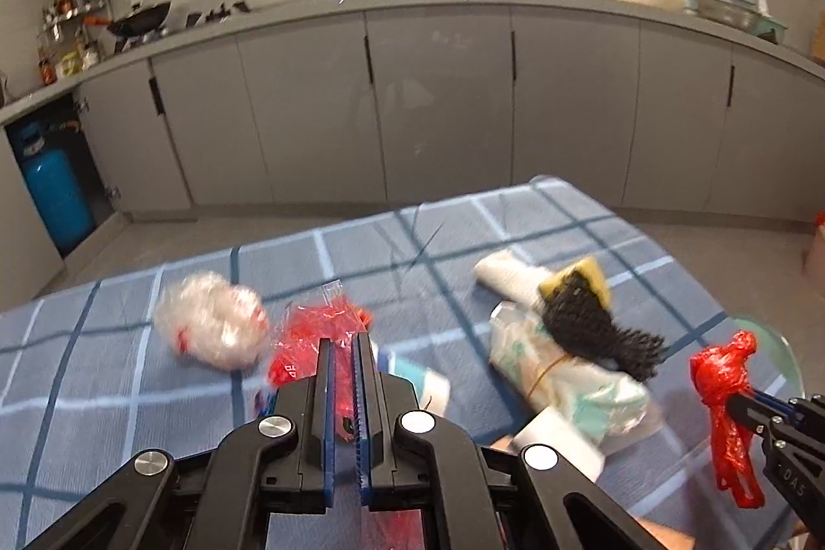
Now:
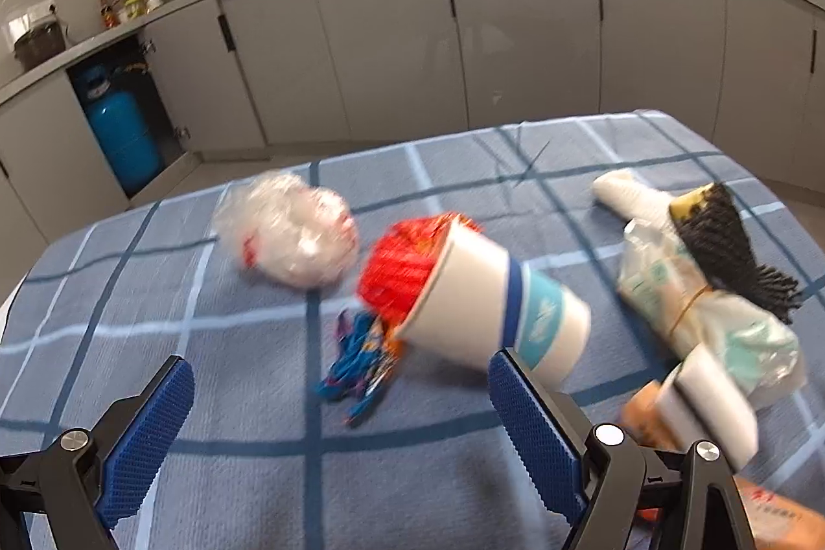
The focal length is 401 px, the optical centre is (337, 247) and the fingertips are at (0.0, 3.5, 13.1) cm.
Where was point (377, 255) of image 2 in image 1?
[282, 345]
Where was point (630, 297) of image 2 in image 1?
[499, 367]
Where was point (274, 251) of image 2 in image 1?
[202, 341]
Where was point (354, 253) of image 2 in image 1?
[267, 340]
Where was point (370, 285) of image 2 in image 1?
[278, 370]
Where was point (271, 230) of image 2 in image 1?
[199, 326]
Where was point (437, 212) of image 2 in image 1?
[337, 299]
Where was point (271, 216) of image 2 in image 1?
[199, 313]
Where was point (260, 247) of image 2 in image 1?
[190, 337]
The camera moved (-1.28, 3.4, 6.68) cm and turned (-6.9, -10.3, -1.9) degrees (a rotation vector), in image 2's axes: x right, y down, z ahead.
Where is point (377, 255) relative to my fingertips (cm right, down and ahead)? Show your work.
Same point in image 1: (282, 345)
Lens distortion: too large to triangulate
Depth by eye ≈ 21.9 cm
Right of the camera = (x - centre x) · depth / focal length = (377 - 337) · 21.9 / 401 = 2.2 cm
Down from the camera = (y - centre y) · depth / focal length = (255 - 247) · 21.9 / 401 = 0.4 cm
From the fingertips = (right, down, depth) - fingertips = (2.2, 0.4, 21.9) - (0.0, 3.5, 13.1) = (2.2, -3.1, 8.8) cm
Is that point where the fingertips would close? no
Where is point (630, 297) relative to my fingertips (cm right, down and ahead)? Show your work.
Same point in image 1: (499, 367)
Lens distortion: too large to triangulate
Depth by eye ≈ 20.9 cm
Right of the camera ≈ 19.1 cm
Down from the camera ≈ 3.2 cm
From the fingertips = (right, down, depth) - fingertips = (19.1, 3.2, 20.9) - (0.0, 3.5, 13.1) = (19.1, -0.3, 7.8) cm
Is that point where the fingertips would close? no
